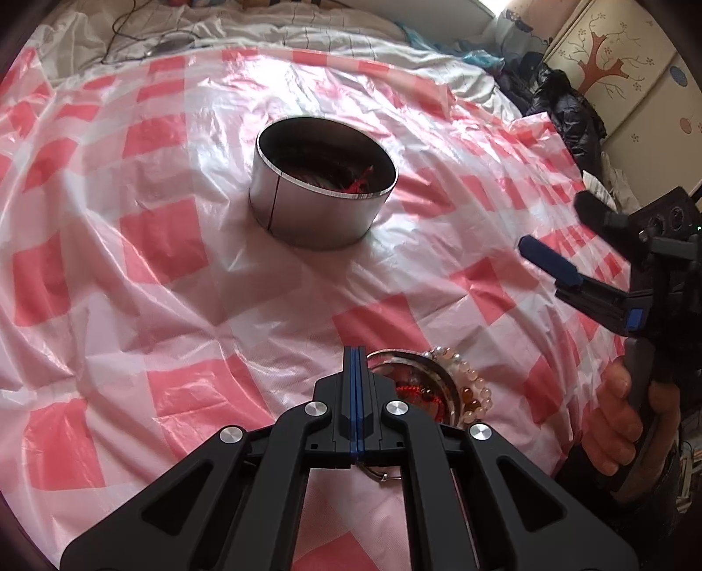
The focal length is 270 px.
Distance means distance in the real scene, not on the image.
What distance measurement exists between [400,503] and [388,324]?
11.0 centimetres

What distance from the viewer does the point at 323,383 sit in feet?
0.312

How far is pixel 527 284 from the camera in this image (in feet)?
0.735

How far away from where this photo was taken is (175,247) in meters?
0.139

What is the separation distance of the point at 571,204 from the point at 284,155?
684mm

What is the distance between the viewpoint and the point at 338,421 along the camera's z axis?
77 millimetres

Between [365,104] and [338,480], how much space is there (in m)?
0.396

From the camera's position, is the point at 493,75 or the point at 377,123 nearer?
the point at 377,123

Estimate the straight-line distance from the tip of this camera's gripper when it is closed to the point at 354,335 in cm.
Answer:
3.0

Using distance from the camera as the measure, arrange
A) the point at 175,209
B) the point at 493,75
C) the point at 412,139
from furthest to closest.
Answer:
1. the point at 493,75
2. the point at 412,139
3. the point at 175,209

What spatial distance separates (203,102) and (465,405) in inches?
13.59

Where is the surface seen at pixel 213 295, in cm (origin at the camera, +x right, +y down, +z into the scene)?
(-7.8, 0.6, 14.1)

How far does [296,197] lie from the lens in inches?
5.72

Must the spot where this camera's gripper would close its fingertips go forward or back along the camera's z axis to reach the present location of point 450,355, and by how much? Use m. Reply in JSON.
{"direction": "forward", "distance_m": 0.041}

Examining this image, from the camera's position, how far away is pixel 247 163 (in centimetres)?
19.0

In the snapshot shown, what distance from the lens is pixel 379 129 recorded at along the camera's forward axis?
0.926 ft

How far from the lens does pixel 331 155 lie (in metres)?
0.204

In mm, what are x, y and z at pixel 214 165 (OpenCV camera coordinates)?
(-101, -90, 171)

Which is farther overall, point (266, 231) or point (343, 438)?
point (266, 231)

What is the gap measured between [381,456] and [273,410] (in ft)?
0.245

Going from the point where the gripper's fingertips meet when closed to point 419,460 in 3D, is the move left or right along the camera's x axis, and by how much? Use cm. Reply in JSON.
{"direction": "right", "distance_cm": 1.8}

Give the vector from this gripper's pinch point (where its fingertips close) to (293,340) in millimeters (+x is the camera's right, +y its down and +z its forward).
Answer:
(-30, -4, 17)

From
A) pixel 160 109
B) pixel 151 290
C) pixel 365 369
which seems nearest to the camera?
pixel 365 369

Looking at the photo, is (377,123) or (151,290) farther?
(377,123)

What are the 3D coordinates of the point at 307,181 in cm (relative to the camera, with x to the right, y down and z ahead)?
(-3.3, -8.2, 20.2)

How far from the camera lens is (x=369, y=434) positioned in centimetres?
7.1

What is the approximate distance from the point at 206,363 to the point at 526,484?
5.71 inches
